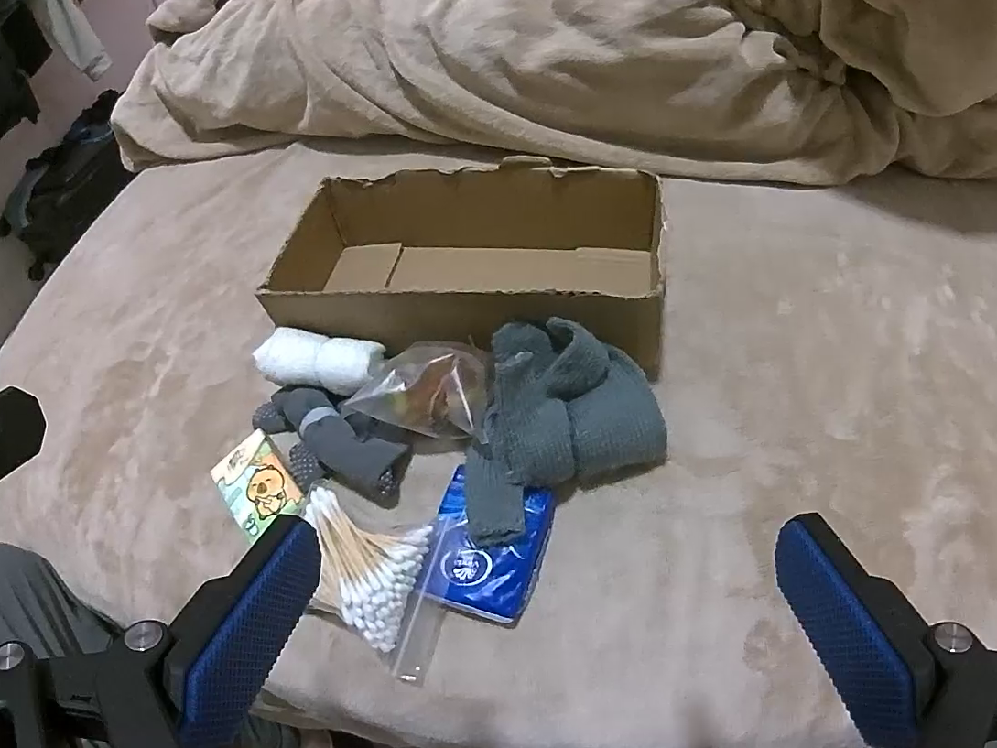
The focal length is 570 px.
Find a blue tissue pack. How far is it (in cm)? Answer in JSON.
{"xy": [487, 583], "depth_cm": 26.3}
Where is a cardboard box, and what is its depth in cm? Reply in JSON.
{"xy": [400, 260], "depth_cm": 42.2}
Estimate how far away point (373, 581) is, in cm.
25.2
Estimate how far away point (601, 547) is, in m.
0.282
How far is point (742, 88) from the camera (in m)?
0.417
